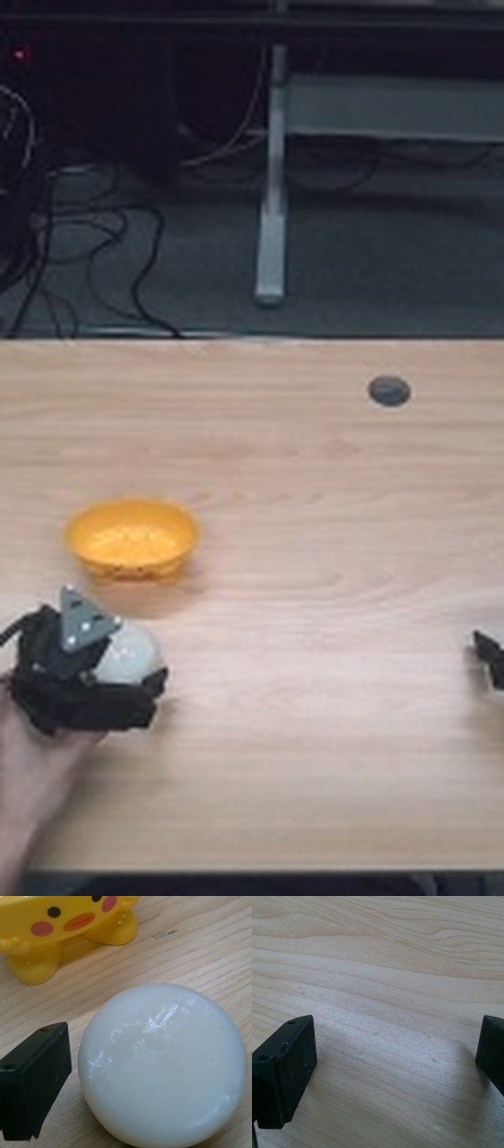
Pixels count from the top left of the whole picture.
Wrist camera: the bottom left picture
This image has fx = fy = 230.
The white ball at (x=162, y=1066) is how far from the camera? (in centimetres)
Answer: I'd say 8.1 cm.
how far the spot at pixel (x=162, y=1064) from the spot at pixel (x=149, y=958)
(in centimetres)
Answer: Just about 9.0 cm.
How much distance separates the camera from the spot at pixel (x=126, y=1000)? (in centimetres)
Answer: It's about 9.4 cm away.
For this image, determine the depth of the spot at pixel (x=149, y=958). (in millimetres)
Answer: Its depth is about 150 mm.
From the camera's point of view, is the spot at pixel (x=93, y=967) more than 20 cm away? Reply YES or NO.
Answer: NO
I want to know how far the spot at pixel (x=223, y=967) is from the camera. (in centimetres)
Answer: Approximately 14.3 cm.
